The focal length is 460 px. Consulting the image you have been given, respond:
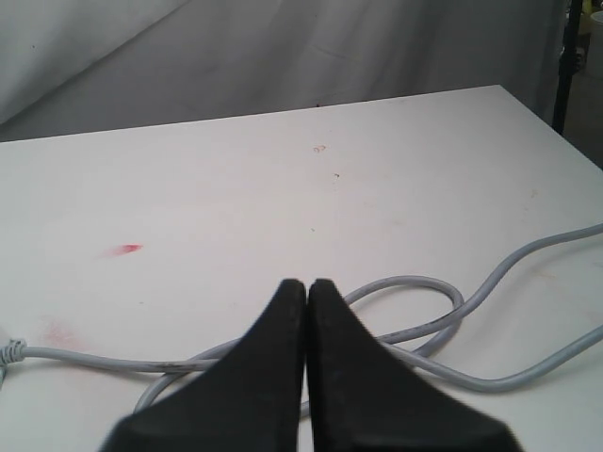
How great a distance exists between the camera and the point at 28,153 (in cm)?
63.1

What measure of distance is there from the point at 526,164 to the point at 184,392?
506mm

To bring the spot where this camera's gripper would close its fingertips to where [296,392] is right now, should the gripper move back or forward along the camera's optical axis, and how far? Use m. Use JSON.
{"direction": "back", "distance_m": 0.052}

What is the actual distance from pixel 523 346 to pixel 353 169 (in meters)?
0.263

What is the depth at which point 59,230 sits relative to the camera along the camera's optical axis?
47.6 centimetres

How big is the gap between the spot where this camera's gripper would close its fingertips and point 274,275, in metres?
0.274

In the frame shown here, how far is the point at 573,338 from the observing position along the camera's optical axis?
318 millimetres

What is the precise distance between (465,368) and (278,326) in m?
0.257

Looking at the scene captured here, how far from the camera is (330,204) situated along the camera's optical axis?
1.543ft

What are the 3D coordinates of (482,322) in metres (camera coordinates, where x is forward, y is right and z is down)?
(0.334, 0.130, 0.085)

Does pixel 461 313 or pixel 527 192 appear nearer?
pixel 461 313

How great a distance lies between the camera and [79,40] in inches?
33.46

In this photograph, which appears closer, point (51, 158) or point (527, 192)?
point (527, 192)

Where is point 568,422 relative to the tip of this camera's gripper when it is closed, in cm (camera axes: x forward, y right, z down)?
(15.0, 15.3, 9.3)

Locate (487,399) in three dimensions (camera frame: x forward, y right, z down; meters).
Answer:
(0.287, 0.115, 0.120)

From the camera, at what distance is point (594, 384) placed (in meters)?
0.288

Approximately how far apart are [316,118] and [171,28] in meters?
0.394

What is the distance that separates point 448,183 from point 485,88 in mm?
258

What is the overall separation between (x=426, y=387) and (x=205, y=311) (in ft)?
1.039

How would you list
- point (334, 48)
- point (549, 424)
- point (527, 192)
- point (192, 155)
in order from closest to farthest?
point (549, 424) < point (527, 192) < point (192, 155) < point (334, 48)

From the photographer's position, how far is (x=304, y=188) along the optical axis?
49.9 cm

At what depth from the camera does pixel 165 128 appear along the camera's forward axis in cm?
66.0

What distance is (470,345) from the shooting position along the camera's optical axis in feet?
1.047

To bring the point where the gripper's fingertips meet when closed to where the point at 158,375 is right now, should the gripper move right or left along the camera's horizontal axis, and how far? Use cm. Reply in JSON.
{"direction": "left", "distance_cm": 9.9}

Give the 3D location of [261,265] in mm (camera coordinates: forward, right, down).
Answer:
(405, -34, 54)

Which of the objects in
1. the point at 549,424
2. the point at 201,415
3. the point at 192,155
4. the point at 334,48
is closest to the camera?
the point at 201,415

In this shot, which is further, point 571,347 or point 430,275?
point 430,275
